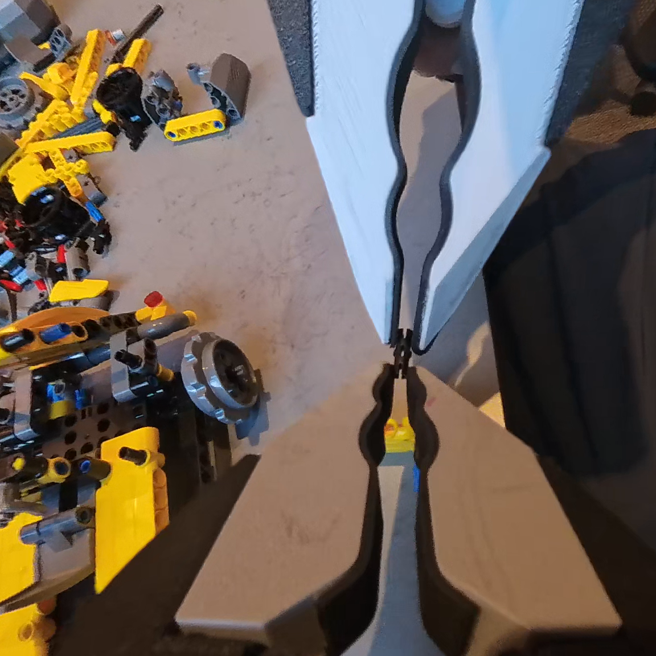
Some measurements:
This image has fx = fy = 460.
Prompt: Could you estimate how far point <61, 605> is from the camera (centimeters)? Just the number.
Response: 17.0

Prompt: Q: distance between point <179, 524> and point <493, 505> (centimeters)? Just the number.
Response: 5.6

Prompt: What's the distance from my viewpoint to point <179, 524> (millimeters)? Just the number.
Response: 80

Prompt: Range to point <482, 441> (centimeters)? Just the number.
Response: 9.2

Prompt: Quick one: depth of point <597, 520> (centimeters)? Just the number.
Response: 6.9

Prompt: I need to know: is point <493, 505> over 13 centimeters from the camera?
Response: No

